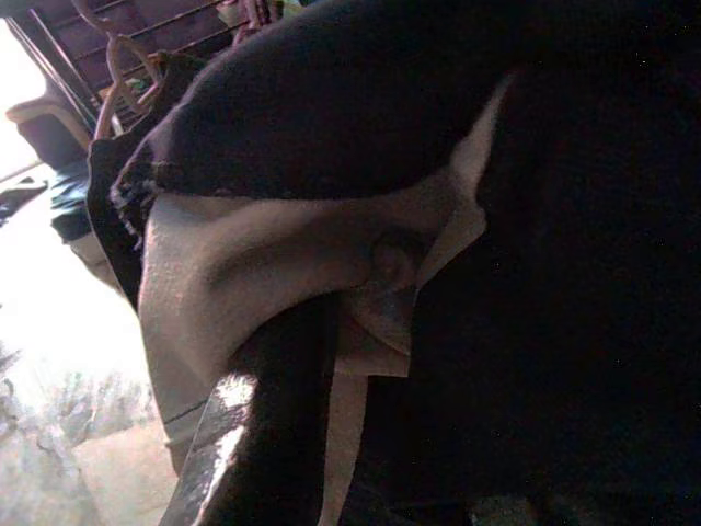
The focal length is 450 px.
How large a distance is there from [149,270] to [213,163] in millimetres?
21

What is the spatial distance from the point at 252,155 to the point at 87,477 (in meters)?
1.12

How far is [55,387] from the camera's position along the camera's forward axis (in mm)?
1138

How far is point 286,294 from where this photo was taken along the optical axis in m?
0.07

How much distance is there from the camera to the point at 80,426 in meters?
1.02

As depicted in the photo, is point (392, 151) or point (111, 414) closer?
point (392, 151)

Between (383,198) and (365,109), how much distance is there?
0.052ft

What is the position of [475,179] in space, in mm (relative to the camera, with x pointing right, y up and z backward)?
(20, 13, -69)

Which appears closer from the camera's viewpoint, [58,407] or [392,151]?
[392,151]

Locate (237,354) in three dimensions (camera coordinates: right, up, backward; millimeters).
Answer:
(-17, -14, -66)

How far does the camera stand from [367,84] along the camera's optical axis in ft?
0.21

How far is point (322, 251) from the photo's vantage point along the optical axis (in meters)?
0.07

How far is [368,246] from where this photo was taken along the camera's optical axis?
0.08 meters

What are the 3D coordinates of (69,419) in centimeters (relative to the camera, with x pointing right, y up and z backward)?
(-67.6, -37.3, -105.0)

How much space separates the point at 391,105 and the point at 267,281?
0.03 m

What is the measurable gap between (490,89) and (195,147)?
1.81 inches

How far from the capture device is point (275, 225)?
0.225ft

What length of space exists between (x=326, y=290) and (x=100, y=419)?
3.846 feet

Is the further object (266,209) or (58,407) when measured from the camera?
(58,407)

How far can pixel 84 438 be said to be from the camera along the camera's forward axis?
3.268 ft

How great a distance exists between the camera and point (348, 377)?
84mm
